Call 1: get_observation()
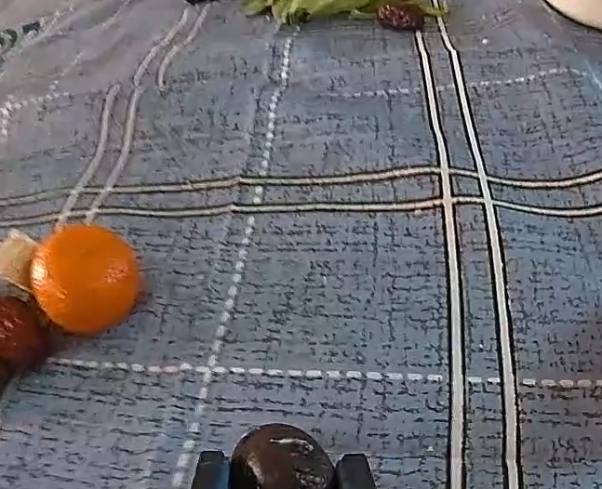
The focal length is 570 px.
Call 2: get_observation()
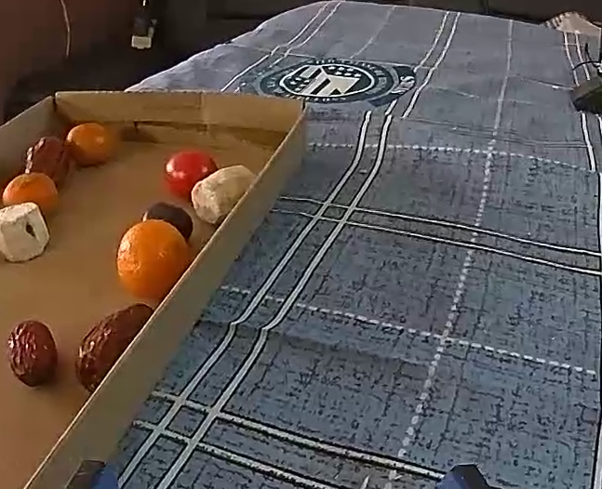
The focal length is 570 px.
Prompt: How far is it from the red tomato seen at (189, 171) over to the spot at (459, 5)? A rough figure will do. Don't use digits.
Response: Forty-eight inches

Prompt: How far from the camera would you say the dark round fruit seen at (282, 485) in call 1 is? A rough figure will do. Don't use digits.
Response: Four inches

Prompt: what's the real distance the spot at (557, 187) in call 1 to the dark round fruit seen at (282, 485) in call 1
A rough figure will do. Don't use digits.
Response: Six inches

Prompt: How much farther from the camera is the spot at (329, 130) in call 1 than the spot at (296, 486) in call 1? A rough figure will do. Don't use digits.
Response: Five inches

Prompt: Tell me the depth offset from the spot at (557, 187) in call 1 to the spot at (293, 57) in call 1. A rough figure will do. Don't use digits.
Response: Four inches

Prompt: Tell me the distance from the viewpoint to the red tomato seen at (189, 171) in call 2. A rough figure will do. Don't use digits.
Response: Twelve inches

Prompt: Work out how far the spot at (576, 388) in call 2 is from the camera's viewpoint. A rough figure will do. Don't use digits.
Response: Eight inches

